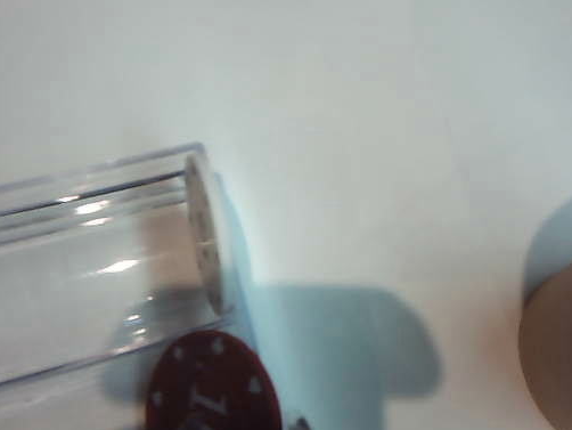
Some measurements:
Query: Which object, the spot at pixel (436, 31) or the spot at pixel (7, 115), has more distance to the camera?
Result: The spot at pixel (436, 31)
Query: Depth of the spot at pixel (121, 151) from the viewer? Round it.
Result: 0.15m
Query: I'd like to know the distance between the spot at pixel (121, 151) and the spot at pixel (182, 107). Round it.
Result: 0.02m
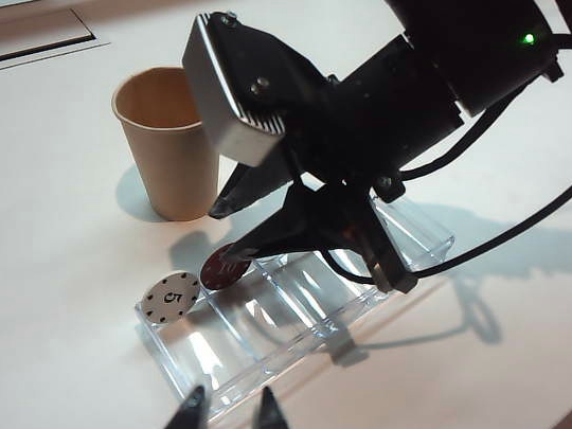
Query: Which object, the spot at pixel (333, 203) or the spot at pixel (128, 278), has more distance to the camera?
Result: The spot at pixel (128, 278)
Query: Depth of the spot at pixel (234, 164) from the viewer? Round it.
Result: 0.41m
Query: I'd like to know the distance between the spot at pixel (128, 278) and the spot at pixel (533, 392). Round it.
Result: 0.26m
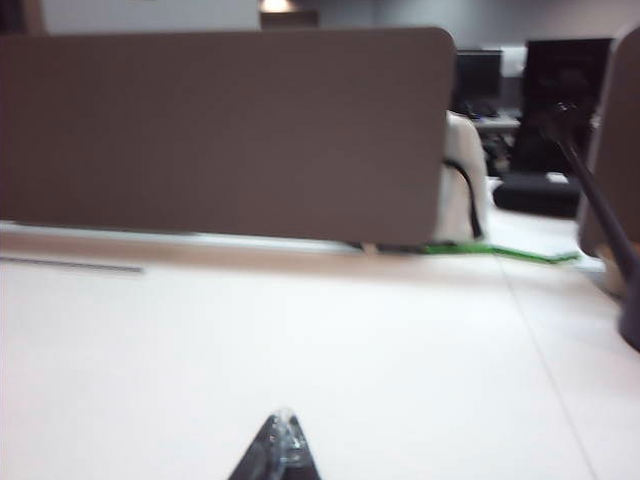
Query: Which object, the spot at pixel (585, 92) or the spot at pixel (563, 18), has more distance to the camera?
Result: The spot at pixel (563, 18)
Query: Depth of the spot at pixel (318, 433) from the viewer? Round it.
Result: 0.37m
Query: I'd like to know the distance between the spot at pixel (318, 433) and the spot at pixel (454, 134). Round it.
Result: 0.52m
